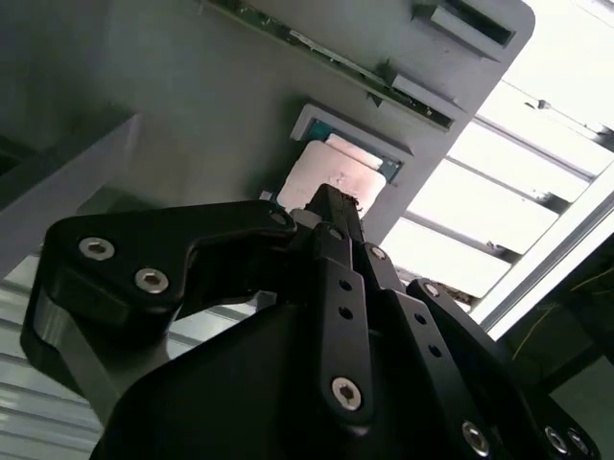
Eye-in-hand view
**Question:** Depth reading at the point at <592, 28>? Use a full sentence.
**Answer:** The camera is separated from the point at <592, 28> by 16.5 centimetres.

**Question:** Compute the depth of the point at <125, 101> in camera coordinates. Use a full sentence.
**Answer:** The distance from the camera to the point at <125, 101> is 17.6 centimetres.

**Question:** What distance separates the point at <42, 356> from the camera? Use a full sentence.
**Answer:** The point at <42, 356> sits 7.7 centimetres from the camera.

**Question:** How far are the point at <42, 356> and the point at <592, 28> from each other? Use a full sentence.
**Answer:** The vector from the point at <42, 356> to the point at <592, 28> has a length of 23.0 centimetres.

**Question:** Please report the distance between the lens and the point at <293, 158>. Use a full sentence.
**Answer:** From the viewpoint of this photo, the point at <293, 158> is 19.0 centimetres away.

**Question:** Depth estimate for the point at <59, 428>, please. Use a full sentence.
**Answer:** From the lens, the point at <59, 428> is about 34.0 centimetres away.

